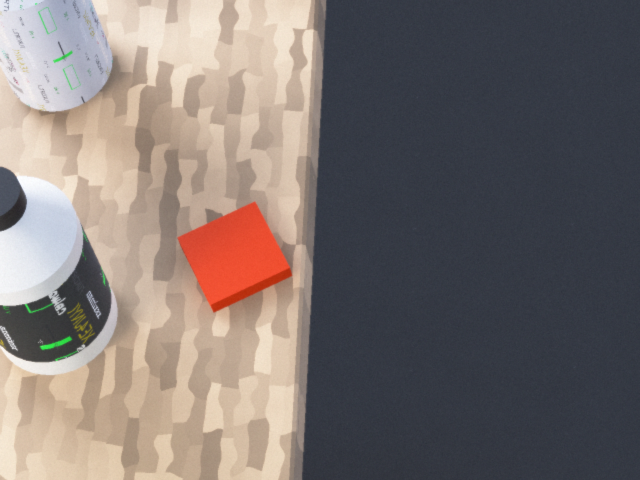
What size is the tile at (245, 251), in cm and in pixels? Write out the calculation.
Physical size ≈ 4.6 cm
Edge pixels: (195, 275), (274, 238)
Size in pixels = √((274 - 195)² + (275 - 238)²) = 87 px
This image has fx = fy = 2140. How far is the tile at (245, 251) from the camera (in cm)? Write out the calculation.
Depth = focal length · physical size / size in pixels = 2140 · 4.6 / 87 = 113.1 cm
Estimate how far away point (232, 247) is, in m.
1.144
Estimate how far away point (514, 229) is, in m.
2.054
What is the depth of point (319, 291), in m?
2.049
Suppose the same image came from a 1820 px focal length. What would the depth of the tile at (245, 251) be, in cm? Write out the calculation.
Depth = focal length · physical size / size in pixels = 1820 · 4.6 / 87 = 96.2 cm
